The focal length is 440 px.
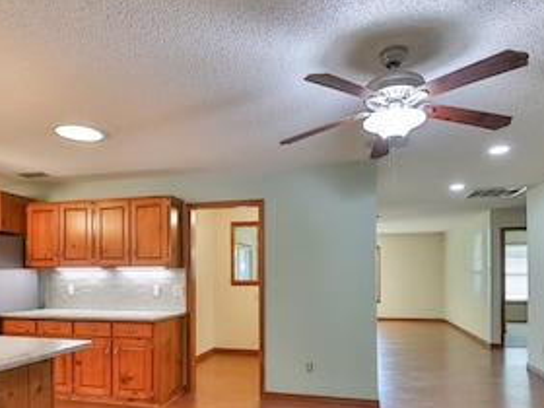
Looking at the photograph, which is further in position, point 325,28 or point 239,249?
point 239,249

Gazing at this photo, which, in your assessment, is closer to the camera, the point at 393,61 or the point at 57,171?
the point at 393,61

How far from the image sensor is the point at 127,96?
287 centimetres

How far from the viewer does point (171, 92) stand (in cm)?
282

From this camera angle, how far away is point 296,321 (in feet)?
14.6

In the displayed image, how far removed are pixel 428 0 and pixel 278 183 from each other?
2929mm

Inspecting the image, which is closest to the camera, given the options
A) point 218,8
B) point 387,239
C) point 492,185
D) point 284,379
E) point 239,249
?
point 218,8

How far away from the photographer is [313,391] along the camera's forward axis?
428 centimetres

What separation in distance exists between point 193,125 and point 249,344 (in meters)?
4.53

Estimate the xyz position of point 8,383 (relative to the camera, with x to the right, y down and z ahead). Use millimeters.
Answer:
(-1504, 1032, 2337)

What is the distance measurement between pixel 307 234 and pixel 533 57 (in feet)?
8.48

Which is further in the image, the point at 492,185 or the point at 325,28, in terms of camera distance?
the point at 492,185

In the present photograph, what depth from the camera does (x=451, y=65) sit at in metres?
2.50

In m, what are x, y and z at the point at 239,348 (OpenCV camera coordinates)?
(-0.54, 2.42, 6.92)

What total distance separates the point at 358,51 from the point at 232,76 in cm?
72

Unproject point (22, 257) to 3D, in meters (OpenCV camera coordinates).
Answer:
(-2.96, 0.67, 5.09)

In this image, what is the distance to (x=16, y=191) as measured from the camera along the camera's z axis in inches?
218

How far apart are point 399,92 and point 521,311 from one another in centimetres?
994

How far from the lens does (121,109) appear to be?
122 inches

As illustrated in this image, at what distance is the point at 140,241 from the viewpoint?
4.73 meters

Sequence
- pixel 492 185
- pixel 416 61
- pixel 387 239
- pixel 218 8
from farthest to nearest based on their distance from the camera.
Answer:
pixel 387 239
pixel 492 185
pixel 416 61
pixel 218 8

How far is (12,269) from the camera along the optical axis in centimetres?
489

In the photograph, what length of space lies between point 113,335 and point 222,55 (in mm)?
3156
